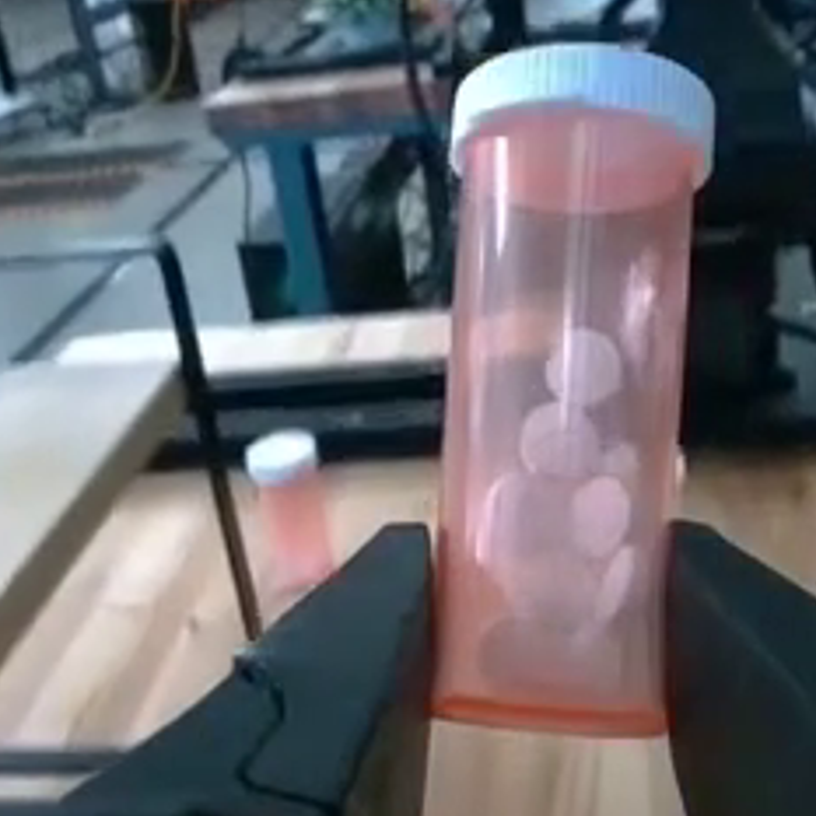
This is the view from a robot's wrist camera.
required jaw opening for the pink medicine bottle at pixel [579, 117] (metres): 0.022
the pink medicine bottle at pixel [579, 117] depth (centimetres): 10.8
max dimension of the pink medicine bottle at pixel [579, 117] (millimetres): 63
